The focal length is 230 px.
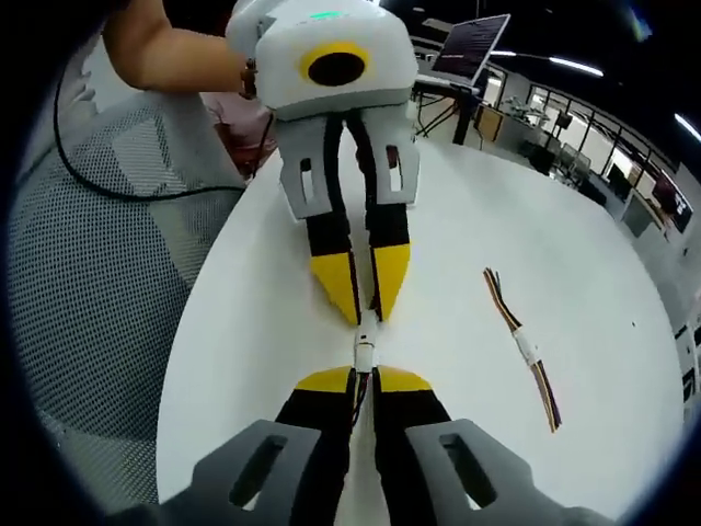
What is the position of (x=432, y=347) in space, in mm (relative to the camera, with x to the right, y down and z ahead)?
(49, 54, 142)

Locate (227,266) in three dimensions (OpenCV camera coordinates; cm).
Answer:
(-10.9, 0.0, 17.0)

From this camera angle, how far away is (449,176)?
1.061ft

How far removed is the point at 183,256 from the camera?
170 mm

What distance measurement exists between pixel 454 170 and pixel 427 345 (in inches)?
12.53

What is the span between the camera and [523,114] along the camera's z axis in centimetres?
325.3

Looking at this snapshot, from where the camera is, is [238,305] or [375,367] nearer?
[375,367]

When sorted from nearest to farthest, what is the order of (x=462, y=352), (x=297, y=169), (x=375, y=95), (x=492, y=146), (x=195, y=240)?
(x=375, y=95), (x=297, y=169), (x=462, y=352), (x=195, y=240), (x=492, y=146)

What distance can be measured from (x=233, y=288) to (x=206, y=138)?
7.36 inches

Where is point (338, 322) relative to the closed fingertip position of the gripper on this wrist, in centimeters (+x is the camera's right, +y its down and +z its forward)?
(-2.4, -1.8, 2.2)

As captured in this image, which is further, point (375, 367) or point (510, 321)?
point (510, 321)

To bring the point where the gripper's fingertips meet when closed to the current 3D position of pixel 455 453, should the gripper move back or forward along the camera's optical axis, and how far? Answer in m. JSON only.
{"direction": "back", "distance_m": 0.081}

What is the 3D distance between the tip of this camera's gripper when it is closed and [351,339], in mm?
24

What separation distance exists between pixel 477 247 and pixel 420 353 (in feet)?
0.45

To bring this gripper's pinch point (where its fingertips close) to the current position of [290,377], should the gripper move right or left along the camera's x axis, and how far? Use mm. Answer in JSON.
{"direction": "left", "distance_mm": 51}

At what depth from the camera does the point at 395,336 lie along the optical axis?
14.6 centimetres

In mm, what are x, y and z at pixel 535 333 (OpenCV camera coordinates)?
(153, 58, 152)

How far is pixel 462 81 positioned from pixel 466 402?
58.4 cm

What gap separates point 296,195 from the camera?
122 mm

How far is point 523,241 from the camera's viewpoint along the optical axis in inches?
9.31

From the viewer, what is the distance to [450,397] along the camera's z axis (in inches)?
4.73

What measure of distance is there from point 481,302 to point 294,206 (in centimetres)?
15.8

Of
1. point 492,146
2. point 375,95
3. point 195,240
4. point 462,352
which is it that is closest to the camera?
point 375,95

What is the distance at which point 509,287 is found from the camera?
184 mm

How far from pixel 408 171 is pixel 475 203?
211 mm

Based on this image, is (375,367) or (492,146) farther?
(492,146)

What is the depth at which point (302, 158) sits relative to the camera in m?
0.12
